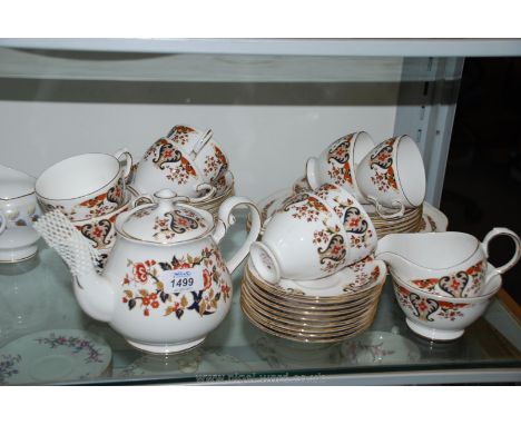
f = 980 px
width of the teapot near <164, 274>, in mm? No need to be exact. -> about 189 millimetres
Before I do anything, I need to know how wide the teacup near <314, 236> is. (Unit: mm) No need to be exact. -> about 89 millimetres
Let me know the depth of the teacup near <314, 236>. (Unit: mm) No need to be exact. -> about 994 millimetres
